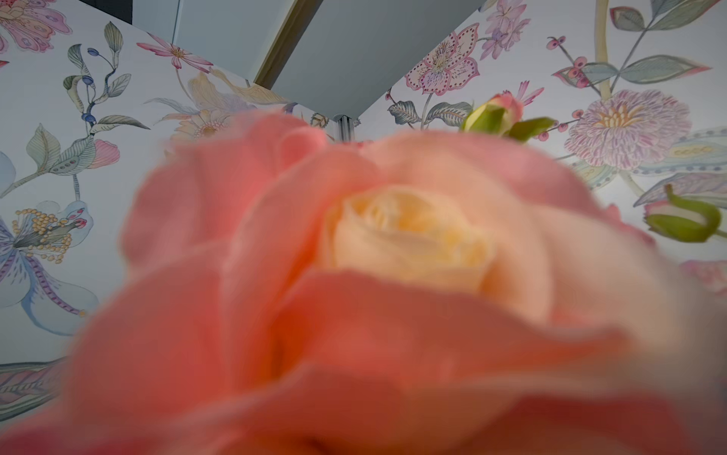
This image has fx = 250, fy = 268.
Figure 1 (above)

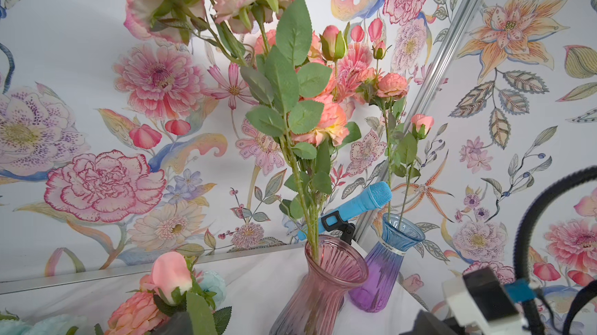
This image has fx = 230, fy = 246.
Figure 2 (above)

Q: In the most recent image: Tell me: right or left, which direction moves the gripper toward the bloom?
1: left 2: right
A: 1
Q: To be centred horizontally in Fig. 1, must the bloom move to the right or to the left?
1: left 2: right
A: 1
